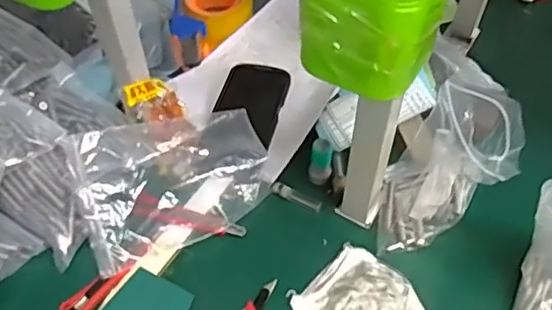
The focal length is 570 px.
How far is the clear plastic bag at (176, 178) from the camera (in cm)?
60.4
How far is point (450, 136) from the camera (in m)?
0.49
